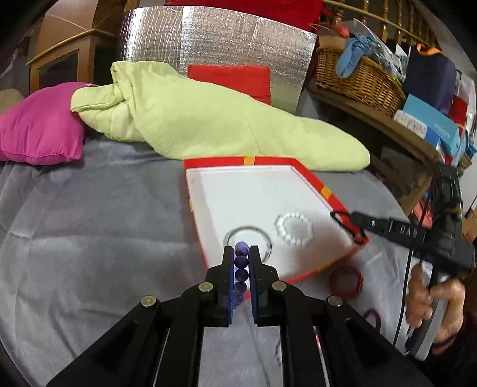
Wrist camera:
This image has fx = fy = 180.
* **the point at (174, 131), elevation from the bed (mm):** 68
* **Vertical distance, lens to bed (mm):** 207
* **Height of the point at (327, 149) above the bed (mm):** 53
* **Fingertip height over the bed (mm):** 94
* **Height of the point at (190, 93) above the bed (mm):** 139
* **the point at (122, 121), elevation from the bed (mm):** 93
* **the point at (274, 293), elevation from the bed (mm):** 135
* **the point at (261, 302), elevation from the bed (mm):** 133
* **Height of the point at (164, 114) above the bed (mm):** 104
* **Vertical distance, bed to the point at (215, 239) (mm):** 0
